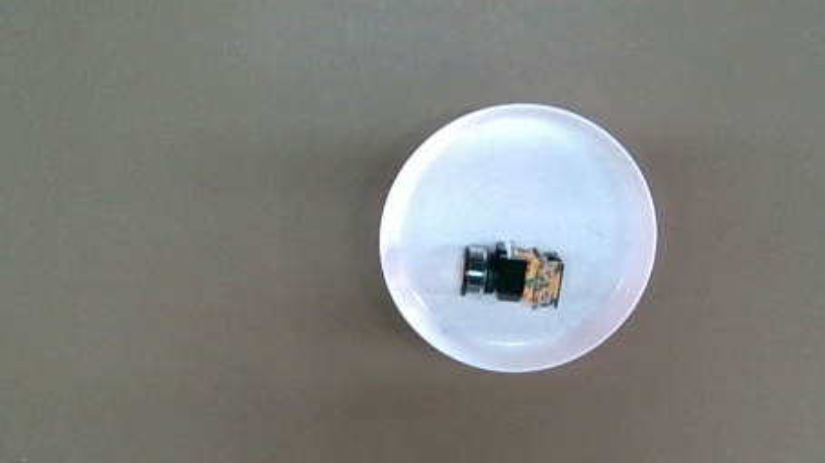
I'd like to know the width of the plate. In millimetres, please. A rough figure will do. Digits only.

185

